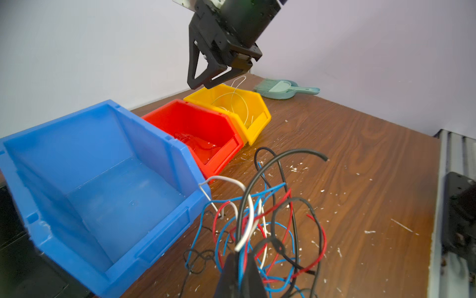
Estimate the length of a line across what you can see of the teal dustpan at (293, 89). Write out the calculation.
Real size ≈ 21.7 cm
Endpoints: (254, 88), (319, 91)
Size in the image = √((319 - 254)² + (91 - 88)²) = 65 px
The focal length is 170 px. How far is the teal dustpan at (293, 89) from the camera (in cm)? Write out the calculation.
Distance = focal length · real size / size in the image = 170 · 21.7 / 65 = 56.8 cm
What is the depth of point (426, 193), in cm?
31.9
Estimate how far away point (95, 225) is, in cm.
25.5
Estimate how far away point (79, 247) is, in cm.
16.5
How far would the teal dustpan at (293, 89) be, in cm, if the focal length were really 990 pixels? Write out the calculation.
Distance = focal length · real size / size in the image = 990 · 21.7 / 65 = 330.5 cm
